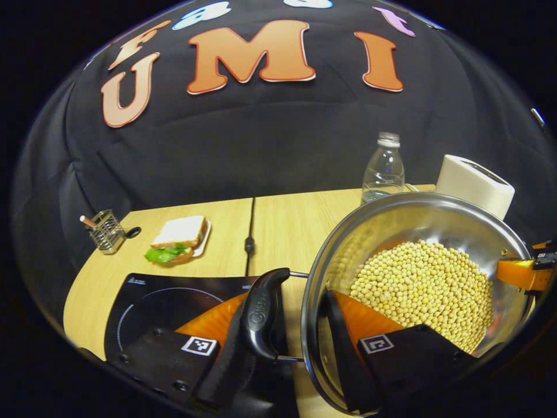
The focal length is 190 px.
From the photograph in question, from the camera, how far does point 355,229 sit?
16.4 cm

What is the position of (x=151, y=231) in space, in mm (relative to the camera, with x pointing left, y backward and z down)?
(359, -432, 73)

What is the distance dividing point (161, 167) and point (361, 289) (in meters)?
0.65

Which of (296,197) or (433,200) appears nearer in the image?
(433,200)

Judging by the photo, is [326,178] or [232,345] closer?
[232,345]

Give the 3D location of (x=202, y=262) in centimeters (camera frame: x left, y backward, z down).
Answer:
(14.4, -31.4, 11.4)

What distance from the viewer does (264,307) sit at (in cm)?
10.6

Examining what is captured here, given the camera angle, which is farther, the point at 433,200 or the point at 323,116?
the point at 323,116

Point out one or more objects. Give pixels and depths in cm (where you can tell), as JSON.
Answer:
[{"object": "steel pot", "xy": [407, 215], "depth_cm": 19.1}, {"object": "black handle", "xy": [262, 314], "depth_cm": 10.0}, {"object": "wire holder", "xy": [105, 231]}, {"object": "black induction cooktop", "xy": [158, 302]}, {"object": "plate", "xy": [202, 244], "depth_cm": 35.4}]

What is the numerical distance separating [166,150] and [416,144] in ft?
2.78

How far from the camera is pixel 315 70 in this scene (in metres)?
0.34

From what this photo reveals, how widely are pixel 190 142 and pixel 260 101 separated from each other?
243mm

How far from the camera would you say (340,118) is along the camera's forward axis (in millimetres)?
445

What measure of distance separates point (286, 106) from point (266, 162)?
19.7cm

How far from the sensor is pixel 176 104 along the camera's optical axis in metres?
0.39

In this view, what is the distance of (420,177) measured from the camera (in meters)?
0.58

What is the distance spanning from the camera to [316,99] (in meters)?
0.40

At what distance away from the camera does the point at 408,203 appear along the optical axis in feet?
0.60
